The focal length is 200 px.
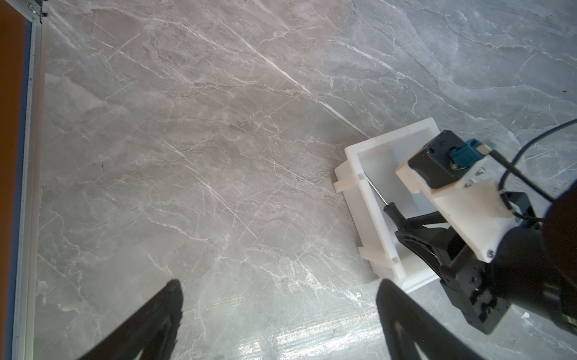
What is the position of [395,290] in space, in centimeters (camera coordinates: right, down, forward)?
(4.7, 4.5, 8.5)

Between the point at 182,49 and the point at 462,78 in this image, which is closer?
the point at 182,49

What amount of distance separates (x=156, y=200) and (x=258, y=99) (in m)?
0.202

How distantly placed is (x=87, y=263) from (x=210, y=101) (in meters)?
0.258

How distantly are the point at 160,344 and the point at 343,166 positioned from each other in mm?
248

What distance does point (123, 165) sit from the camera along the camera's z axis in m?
0.284

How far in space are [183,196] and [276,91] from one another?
0.206 metres

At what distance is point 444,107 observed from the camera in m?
0.349

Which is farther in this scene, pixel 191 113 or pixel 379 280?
pixel 191 113

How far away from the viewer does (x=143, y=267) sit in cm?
26.1

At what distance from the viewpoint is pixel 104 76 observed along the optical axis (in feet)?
1.005

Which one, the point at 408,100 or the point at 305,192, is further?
the point at 408,100

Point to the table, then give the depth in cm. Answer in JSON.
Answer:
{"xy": [187, 140], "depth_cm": 29.8}

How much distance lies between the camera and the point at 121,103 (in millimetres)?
301

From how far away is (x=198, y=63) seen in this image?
1.064 ft

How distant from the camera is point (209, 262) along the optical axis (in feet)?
0.881

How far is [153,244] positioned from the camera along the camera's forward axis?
0.876ft

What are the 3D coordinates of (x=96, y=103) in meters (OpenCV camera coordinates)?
(-0.275, -0.101, 0.297)
